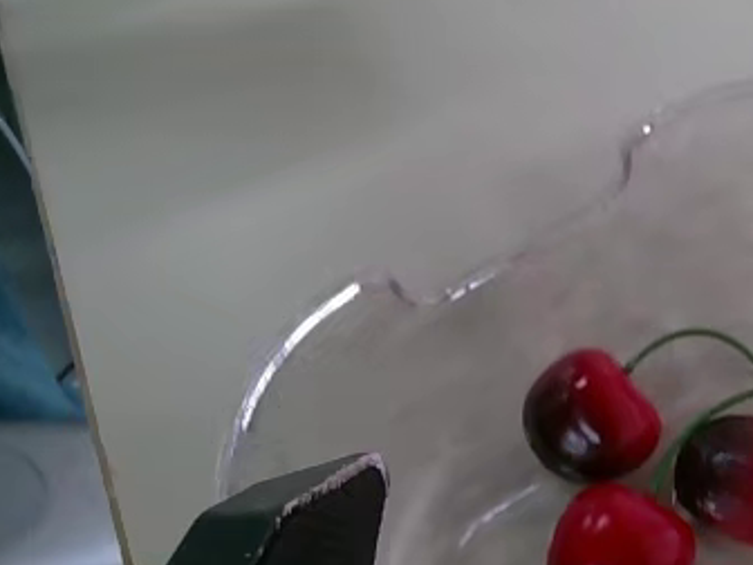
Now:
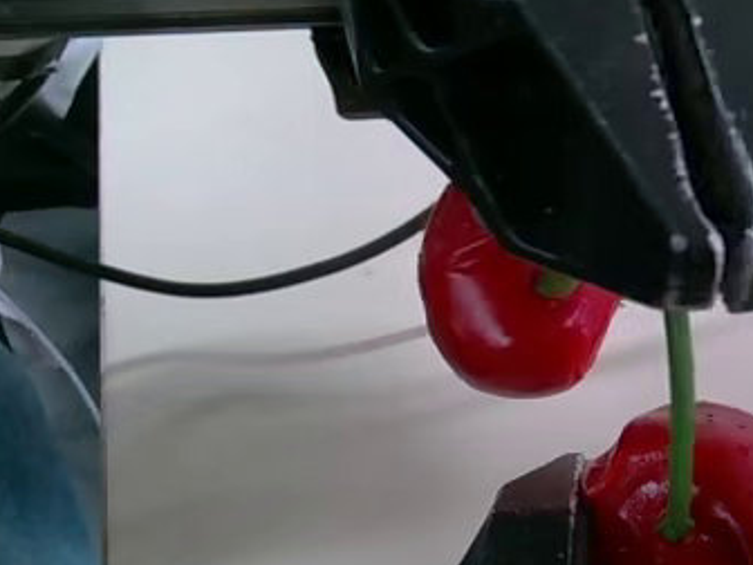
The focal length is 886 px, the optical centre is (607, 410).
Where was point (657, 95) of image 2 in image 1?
moved
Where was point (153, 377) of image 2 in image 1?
[59, 34]
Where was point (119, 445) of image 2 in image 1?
[36, 103]
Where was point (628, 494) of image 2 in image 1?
on the gripper
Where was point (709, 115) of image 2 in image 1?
moved
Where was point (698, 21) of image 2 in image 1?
moved
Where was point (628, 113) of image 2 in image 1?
moved
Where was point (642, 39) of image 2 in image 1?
moved
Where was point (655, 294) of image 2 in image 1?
on the gripper
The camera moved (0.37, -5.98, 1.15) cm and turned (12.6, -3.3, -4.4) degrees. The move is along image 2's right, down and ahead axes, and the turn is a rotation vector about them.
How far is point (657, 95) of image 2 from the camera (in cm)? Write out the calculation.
Match in image 1: it moved, so can't triangulate
Depth by eye: about 5.7 cm
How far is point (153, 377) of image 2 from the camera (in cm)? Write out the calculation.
Match in image 1: (59, 34)
Lens distortion: too large to triangulate
Depth by eye: about 31.7 cm
